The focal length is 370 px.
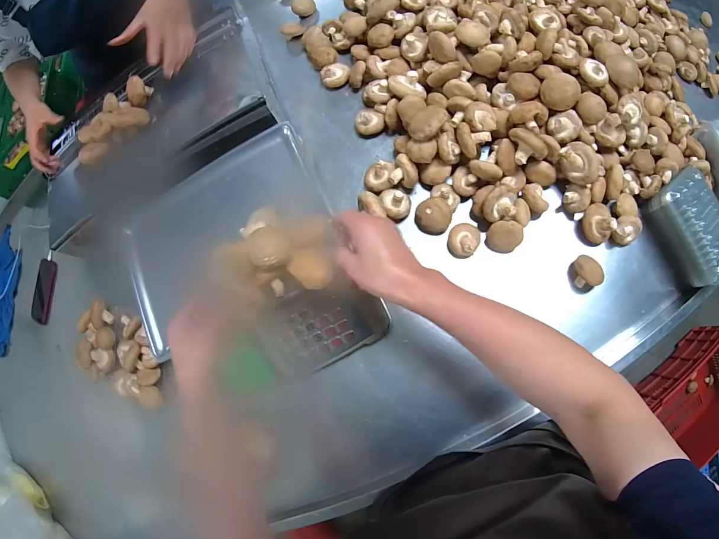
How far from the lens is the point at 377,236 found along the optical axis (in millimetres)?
365

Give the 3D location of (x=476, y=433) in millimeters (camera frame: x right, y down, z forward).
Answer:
(174, 248, 495)

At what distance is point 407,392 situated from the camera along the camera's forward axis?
1.697ft

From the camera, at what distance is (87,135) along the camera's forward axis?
45.8cm

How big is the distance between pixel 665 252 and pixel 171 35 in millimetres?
851

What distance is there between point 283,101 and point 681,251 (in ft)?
2.49

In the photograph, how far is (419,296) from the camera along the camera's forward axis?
1.132 ft

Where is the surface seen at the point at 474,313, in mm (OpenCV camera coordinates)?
(109, 41, 333)

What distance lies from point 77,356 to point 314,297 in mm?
542

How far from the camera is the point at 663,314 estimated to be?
0.48 metres

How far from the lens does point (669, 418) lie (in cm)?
106.8

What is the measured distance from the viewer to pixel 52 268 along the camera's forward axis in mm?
670

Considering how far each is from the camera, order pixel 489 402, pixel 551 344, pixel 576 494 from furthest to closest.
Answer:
pixel 489 402
pixel 551 344
pixel 576 494

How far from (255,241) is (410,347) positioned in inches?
10.82

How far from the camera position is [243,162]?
1.701 ft

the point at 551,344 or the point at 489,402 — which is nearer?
the point at 551,344

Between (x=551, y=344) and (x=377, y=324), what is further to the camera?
(x=377, y=324)

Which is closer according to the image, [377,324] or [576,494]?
[576,494]

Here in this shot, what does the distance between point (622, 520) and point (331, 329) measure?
42.5cm

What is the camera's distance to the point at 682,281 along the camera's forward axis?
0.46m

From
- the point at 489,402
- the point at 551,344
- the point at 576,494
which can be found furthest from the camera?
the point at 489,402

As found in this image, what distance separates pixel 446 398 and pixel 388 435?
0.350ft

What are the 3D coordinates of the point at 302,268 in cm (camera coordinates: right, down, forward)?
(-6.5, -0.1, 41.4)
